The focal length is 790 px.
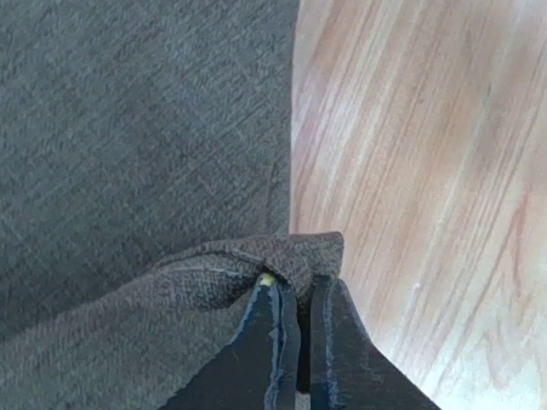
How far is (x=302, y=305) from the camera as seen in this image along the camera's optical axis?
5.07 inches

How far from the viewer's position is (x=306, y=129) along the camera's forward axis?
0.691 ft

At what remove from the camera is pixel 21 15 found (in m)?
0.19

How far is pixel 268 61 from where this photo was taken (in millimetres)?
200

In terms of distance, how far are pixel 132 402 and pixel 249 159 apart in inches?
2.60

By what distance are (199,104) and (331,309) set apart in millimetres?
91

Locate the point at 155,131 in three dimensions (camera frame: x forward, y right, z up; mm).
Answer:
(198, -29, 18)

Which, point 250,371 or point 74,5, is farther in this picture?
point 74,5

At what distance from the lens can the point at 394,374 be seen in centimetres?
9.7

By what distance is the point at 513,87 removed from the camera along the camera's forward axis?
8.71 inches

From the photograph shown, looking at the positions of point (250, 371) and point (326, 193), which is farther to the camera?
point (326, 193)

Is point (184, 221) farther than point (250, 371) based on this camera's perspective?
Yes

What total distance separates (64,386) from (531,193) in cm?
13.7

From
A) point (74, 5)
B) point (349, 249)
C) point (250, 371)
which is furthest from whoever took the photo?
point (349, 249)

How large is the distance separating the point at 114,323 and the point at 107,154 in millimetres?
46

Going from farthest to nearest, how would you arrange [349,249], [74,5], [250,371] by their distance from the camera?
1. [349,249]
2. [74,5]
3. [250,371]

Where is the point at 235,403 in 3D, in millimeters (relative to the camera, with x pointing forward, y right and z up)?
(87, -4, -22)

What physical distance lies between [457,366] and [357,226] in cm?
5.1

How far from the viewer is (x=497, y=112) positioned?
22.1cm

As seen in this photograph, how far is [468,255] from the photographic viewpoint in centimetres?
22.1

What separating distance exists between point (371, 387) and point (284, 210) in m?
0.11

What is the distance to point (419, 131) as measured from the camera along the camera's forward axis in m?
0.22

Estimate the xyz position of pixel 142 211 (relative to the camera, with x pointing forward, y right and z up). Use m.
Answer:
(0.198, -0.032, -0.002)
